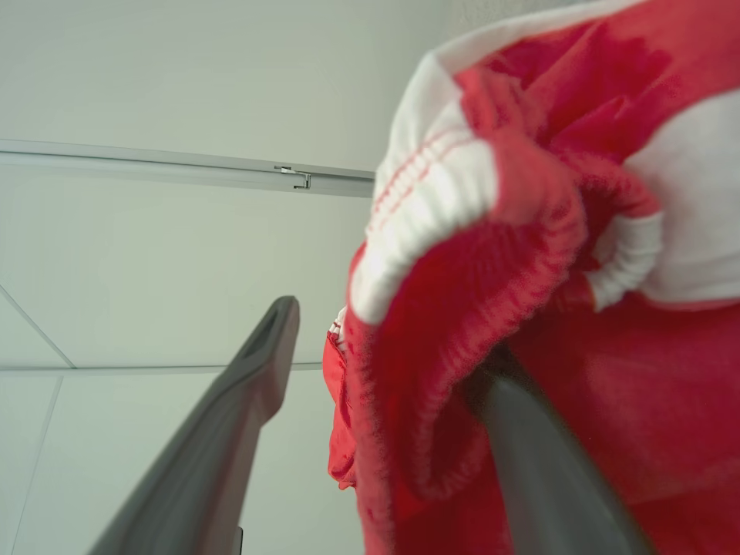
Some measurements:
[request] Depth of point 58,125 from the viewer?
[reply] 61.5 cm
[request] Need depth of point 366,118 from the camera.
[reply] 72.0 cm
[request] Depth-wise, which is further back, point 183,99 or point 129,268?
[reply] Point 129,268
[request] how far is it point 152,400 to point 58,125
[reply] 85.5 cm
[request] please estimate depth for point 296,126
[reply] 71.0 cm
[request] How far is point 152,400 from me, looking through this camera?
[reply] 116.0 cm
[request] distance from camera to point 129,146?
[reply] 67.2 cm
